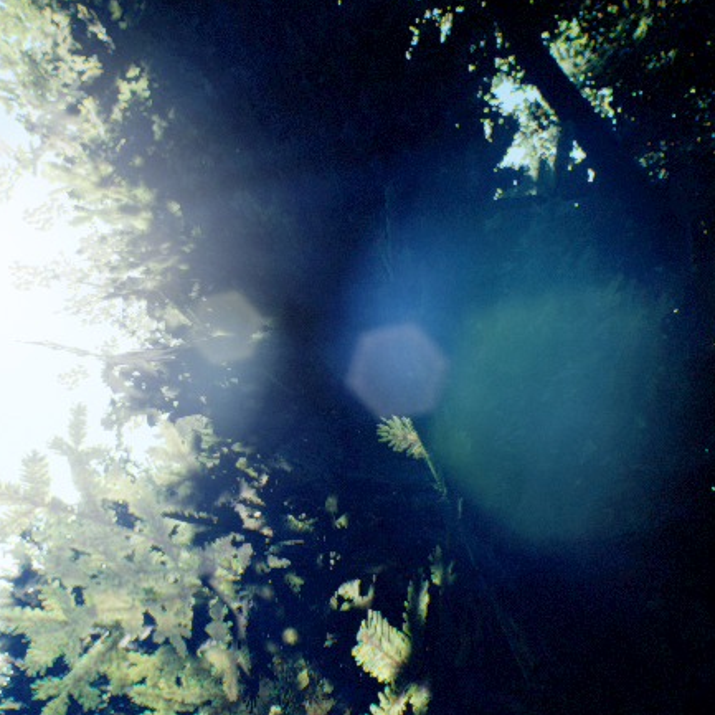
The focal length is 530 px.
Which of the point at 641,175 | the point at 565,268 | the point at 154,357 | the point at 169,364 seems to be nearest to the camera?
the point at 565,268

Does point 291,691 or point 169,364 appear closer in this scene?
point 291,691

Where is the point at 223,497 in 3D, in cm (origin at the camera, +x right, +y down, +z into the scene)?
(-144, 148, 551)

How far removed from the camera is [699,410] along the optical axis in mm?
3483

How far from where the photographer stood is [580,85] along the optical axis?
81.9 feet

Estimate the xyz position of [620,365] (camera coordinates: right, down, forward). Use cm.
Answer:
(197, 6, 428)

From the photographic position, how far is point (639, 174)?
18.3 ft

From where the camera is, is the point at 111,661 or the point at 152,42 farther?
the point at 152,42

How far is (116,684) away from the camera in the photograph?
18.1 feet

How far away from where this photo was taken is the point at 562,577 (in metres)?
6.21

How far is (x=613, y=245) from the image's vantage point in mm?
6138

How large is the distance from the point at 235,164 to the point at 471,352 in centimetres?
405

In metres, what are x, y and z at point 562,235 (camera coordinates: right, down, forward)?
(2.18, -1.33, 5.99)

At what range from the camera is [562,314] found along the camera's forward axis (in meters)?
6.70

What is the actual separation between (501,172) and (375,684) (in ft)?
17.6

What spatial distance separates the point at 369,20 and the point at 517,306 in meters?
3.47

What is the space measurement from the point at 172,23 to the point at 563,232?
559 centimetres

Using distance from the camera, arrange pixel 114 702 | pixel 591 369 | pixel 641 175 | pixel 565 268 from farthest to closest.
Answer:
pixel 114 702 > pixel 641 175 > pixel 565 268 > pixel 591 369

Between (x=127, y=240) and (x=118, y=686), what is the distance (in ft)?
16.2

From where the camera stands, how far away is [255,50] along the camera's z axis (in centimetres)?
655

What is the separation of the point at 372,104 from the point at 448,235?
183 centimetres

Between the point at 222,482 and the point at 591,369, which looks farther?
the point at 222,482

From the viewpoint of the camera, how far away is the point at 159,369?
24.1ft
